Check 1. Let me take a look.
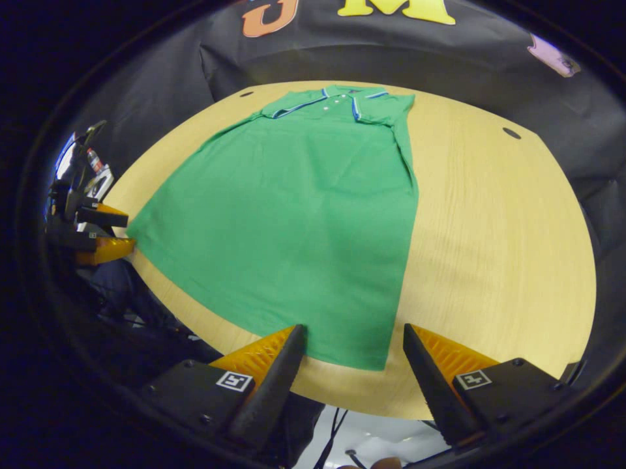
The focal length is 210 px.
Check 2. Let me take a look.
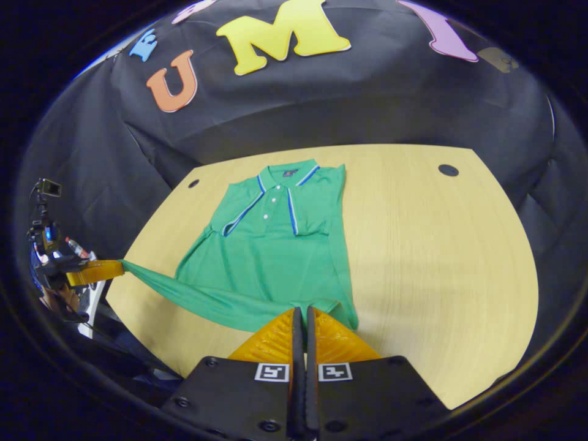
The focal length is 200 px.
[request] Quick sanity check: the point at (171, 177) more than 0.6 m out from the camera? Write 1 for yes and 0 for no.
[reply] 1
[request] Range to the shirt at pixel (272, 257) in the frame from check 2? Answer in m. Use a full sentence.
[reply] The distance from the camera to the shirt at pixel (272, 257) in the frame from check 2 is 0.341 m.
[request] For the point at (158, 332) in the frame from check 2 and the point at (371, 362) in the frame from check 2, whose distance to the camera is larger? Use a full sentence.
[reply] Depth comparison of the point at (158, 332) in the frame from check 2 and the point at (371, 362) in the frame from check 2: the farther is the point at (158, 332) in the frame from check 2.
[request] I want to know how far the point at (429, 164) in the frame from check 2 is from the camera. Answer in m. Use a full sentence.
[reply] The point at (429, 164) in the frame from check 2 has a depth from the camera of 0.397 m.
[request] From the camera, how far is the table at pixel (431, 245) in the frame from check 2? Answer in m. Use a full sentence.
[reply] Measured from the camera, the table at pixel (431, 245) in the frame from check 2 is 0.261 m away.
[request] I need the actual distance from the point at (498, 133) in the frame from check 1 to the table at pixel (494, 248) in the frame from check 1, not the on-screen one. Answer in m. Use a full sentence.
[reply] A string stretched from the point at (498, 133) in the frame from check 1 to the table at pixel (494, 248) in the frame from check 1 would measure 0.379 m.
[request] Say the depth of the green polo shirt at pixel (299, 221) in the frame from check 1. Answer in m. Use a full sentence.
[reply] Along the camera's viewing axis, the green polo shirt at pixel (299, 221) in the frame from check 1 is 0.205 m out.
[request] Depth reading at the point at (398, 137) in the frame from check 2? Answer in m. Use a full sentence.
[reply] The distance from the camera to the point at (398, 137) in the frame from check 2 is 0.472 m.
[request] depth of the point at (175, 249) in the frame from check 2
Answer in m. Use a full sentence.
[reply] The point at (175, 249) in the frame from check 2 is at a depth of 0.442 m.
